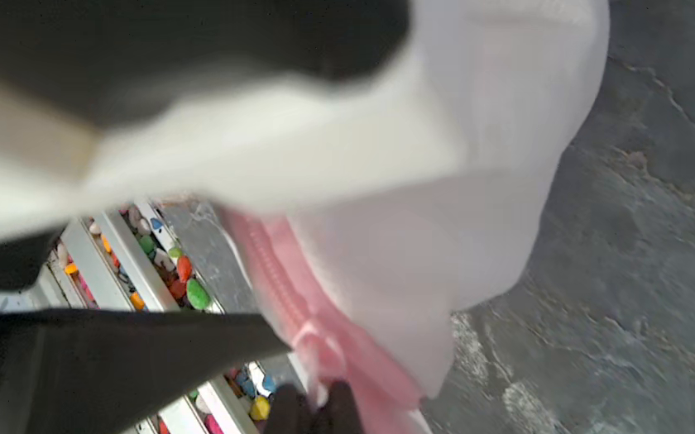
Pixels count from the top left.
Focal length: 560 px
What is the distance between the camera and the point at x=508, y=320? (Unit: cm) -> 22.4 cm
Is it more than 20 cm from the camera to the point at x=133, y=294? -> yes
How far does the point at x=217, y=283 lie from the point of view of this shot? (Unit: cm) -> 29.1 cm
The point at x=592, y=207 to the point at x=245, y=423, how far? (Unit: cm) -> 18.9 cm
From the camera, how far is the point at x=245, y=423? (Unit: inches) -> 11.6 in
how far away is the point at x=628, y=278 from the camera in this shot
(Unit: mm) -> 204 mm
